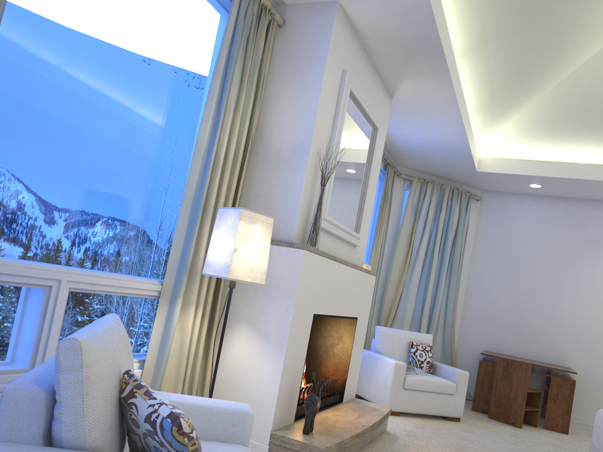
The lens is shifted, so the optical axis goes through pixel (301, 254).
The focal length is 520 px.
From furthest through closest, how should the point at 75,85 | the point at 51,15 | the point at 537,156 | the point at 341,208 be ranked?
the point at 537,156 > the point at 341,208 > the point at 75,85 > the point at 51,15

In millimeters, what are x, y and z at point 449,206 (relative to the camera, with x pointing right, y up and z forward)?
(1729, 559, 6111)

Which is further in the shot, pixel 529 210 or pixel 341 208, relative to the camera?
pixel 529 210

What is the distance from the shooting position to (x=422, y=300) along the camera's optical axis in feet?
19.7

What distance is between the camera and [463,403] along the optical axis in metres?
4.65

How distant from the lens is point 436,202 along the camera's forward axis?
602 centimetres

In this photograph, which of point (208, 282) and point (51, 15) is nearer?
point (51, 15)

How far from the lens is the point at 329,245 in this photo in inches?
129

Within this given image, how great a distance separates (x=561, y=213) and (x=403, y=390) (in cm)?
311

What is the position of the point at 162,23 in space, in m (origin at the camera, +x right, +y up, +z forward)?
(-0.62, 1.02, 2.31)

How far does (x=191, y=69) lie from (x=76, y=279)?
118 cm

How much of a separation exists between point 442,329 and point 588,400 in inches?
66.2

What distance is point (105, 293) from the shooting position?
2148 mm

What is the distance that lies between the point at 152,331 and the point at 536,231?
505cm

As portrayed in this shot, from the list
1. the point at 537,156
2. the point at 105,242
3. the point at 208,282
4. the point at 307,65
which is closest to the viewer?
the point at 105,242

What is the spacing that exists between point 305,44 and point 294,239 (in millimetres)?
1107

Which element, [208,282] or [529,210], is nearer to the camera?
[208,282]

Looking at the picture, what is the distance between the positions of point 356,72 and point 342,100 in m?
0.35

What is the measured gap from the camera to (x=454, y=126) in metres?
4.42

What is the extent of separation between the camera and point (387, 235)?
5.92 m

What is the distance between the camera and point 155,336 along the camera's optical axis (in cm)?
242

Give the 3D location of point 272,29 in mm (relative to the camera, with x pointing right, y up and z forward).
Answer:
(-160, 1254, 2914)

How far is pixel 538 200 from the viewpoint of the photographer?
612cm
